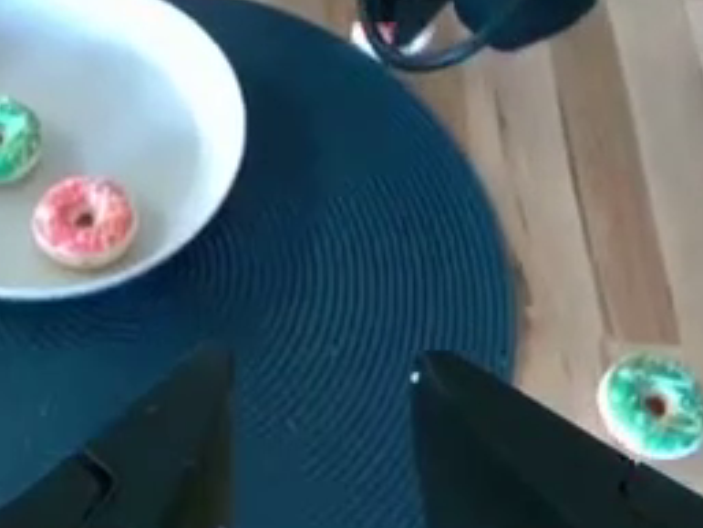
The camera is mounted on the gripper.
the point at (108, 143) distance to camera ... 45.6 cm
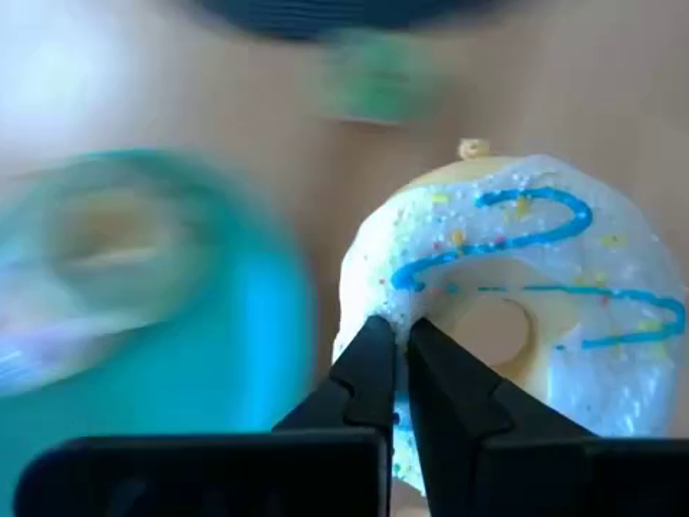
the point at (135, 180) distance to camera ... 22.4 cm
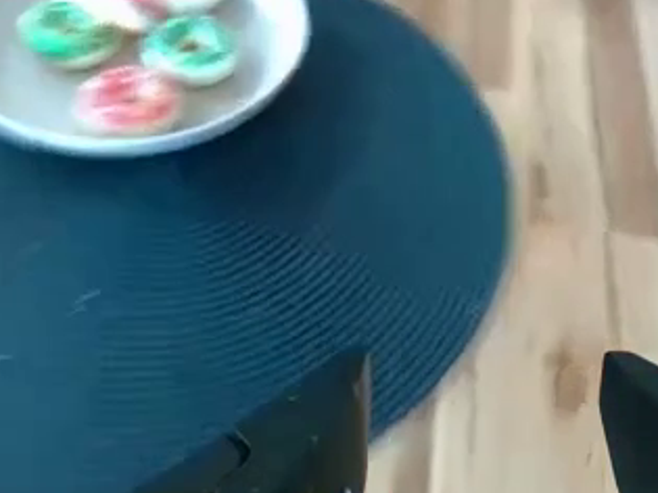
the point at (155, 253) distance to camera ... 34.8 cm
